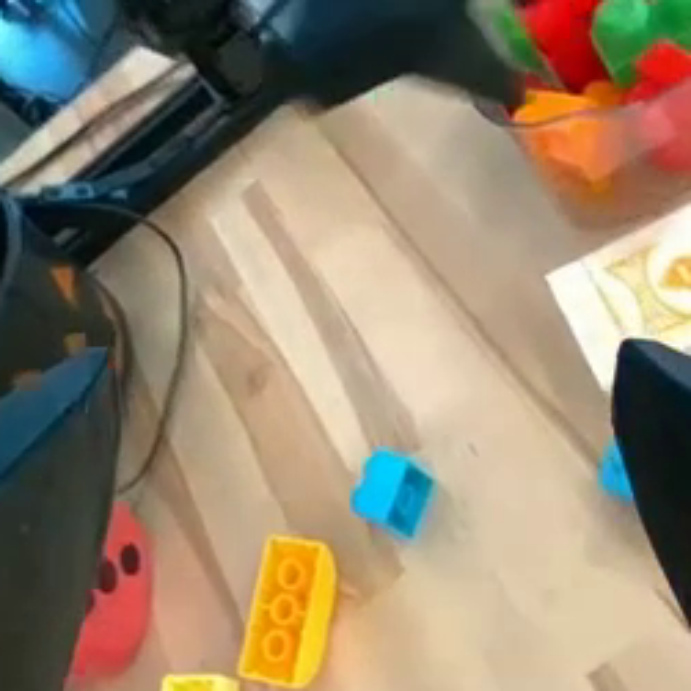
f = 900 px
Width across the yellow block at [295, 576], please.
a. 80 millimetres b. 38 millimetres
b.
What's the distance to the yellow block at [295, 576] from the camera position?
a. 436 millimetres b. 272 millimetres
a.
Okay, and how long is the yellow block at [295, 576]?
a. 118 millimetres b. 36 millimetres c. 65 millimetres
c.
